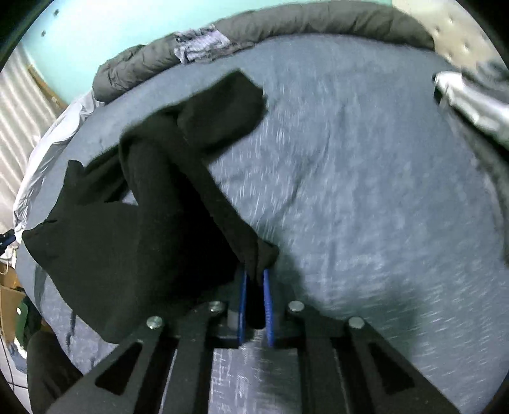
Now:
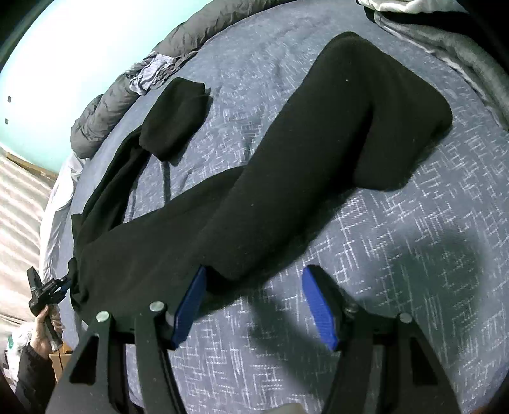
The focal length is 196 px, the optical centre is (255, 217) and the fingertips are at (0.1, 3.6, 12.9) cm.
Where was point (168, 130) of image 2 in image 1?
[214, 124]
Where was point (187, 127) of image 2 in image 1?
[235, 130]
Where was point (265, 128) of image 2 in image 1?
[318, 175]
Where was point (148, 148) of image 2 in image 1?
[187, 134]
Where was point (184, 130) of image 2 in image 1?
[232, 131]
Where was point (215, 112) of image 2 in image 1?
[268, 128]
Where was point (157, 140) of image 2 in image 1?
[200, 130]
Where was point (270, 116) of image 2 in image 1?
[326, 163]
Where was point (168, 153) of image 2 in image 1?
[205, 148]
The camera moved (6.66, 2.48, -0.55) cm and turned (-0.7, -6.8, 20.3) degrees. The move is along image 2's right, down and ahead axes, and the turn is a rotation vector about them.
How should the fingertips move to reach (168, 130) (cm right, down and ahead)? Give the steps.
Same point in image 1: (214, 124)
Lens distortion: too large to triangulate
Estimated depth ≈ 26.4 cm
Right of the camera ≈ -13.8 cm
Down from the camera ≈ -13.7 cm
From the fingertips = (right, down, depth) - fingertips = (-13.8, -13.7, 26.4) - (0.1, 3.6, 12.9) = (-13.9, -17.3, 13.5) cm
Would the fingertips close on that exact spot? no
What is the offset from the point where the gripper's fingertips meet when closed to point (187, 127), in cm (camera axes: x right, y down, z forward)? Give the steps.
Same point in image 1: (235, 130)
Lens distortion: too large to triangulate
Estimated depth ≈ 26.6 cm
Right of the camera ≈ -10.6 cm
Down from the camera ≈ -13.8 cm
From the fingertips = (right, down, depth) - fingertips = (-10.6, -13.8, 26.6) - (0.1, 3.6, 12.9) = (-10.7, -17.4, 13.7) cm
Would the fingertips close on that exact spot? no
